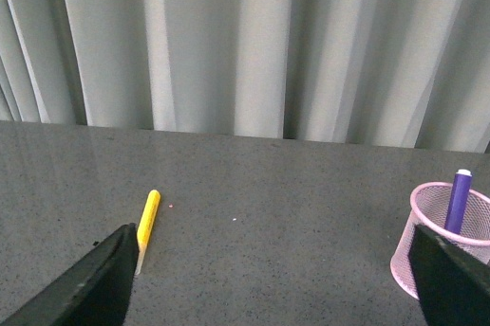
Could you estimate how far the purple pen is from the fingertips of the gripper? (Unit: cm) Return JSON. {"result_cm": 35.2}
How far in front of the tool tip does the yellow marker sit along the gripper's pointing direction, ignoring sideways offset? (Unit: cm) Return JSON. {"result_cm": 28.7}
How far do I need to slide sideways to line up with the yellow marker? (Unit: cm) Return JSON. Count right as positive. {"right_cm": -11.5}
